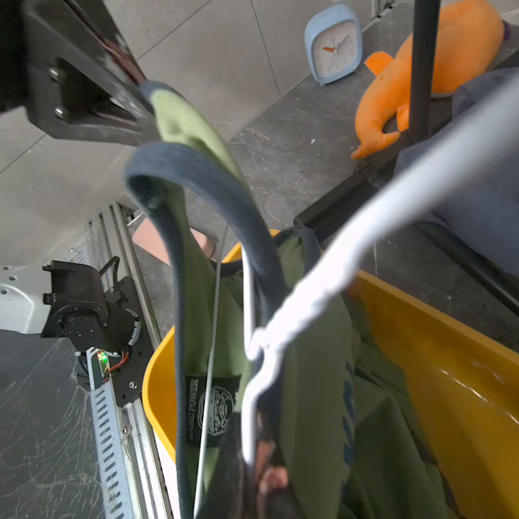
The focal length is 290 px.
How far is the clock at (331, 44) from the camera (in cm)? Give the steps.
Actual size ≈ 9.4 cm
Edges: (306, 51), (361, 36)
Size in pixels = √((361 - 306)² + (51 - 36)²) = 57 px
Depth = focal length × actual size / size in pixels = 290 × 9.4 / 57 = 47.8 cm
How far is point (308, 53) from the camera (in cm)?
50.6
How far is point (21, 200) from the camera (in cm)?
56.3
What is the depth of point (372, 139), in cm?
41.9
